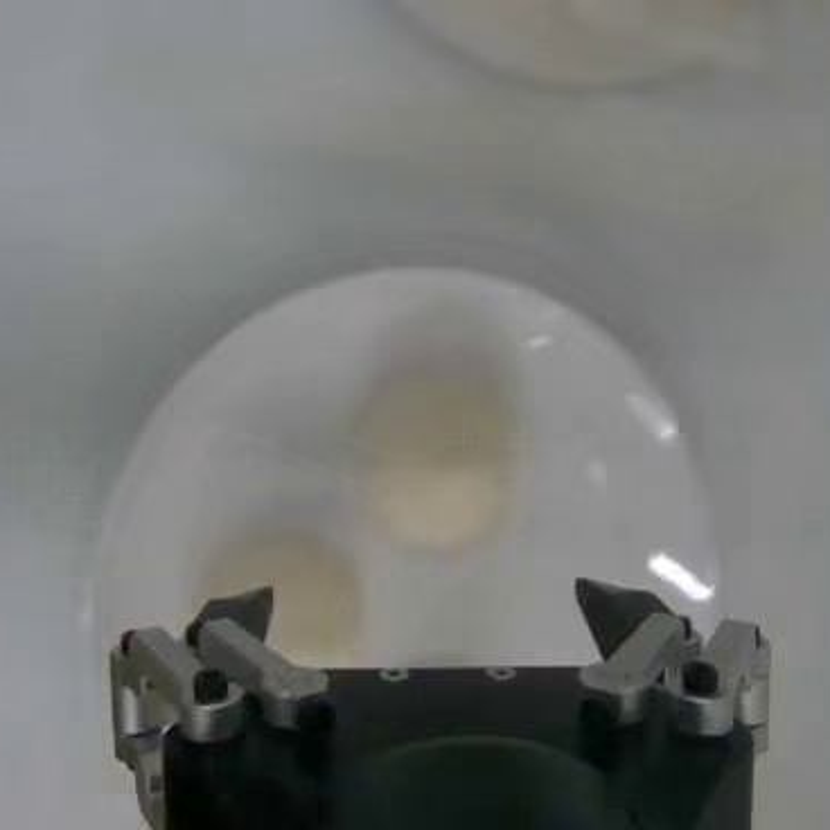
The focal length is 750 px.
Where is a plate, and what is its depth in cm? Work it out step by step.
Location: (616, 477)
Endpoints: (122, 468), (693, 468)
Span in the image = 693 - 122 = 571 px
Actual span ~ 29.5 cm
Distance = focal length * actual span / span in the image = 750 * 29.5 / 571 = 38.7 cm
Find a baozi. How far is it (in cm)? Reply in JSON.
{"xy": [436, 454], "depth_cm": 36.9}
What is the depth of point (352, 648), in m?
0.36
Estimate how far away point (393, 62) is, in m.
0.36
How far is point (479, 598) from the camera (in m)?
0.38
